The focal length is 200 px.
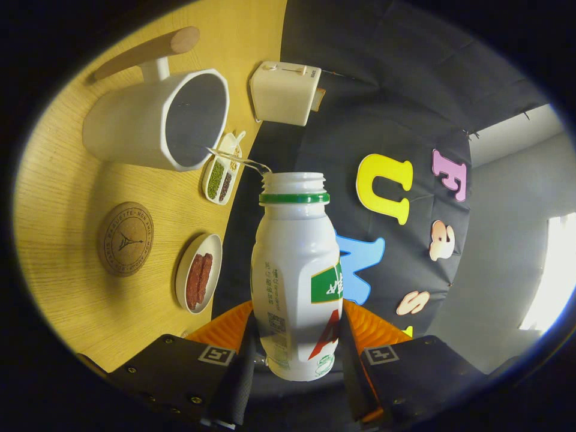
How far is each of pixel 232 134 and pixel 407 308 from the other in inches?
43.99

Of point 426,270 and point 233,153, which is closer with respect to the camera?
point 233,153

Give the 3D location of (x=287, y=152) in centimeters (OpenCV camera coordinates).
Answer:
(-0.4, -30.7, 79.5)

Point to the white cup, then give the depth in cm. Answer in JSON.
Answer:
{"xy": [159, 120], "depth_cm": 7.2}

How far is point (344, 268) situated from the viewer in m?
0.762

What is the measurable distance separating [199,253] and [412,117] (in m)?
1.295

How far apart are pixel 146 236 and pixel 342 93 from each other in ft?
3.644

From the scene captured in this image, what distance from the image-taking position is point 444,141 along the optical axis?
2.859 ft

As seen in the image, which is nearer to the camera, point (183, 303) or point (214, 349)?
point (214, 349)

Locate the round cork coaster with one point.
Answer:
(125, 238)

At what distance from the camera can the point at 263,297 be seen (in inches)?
3.94

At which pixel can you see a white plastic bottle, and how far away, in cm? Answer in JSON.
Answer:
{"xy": [294, 264], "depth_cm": 9.0}

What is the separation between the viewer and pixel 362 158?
32.22 inches

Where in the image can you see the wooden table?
(63, 198)

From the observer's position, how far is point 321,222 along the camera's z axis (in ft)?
0.323

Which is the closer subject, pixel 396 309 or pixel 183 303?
pixel 183 303

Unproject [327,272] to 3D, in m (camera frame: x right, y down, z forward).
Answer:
(0.019, 0.032, 0.093)

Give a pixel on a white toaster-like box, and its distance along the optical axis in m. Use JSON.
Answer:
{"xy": [284, 91], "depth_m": 0.409}

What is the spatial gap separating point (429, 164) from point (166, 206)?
1178mm

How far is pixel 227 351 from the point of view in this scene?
6.4 centimetres

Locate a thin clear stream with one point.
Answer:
(245, 162)

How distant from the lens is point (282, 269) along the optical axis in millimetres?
90

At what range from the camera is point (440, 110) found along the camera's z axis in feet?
2.564
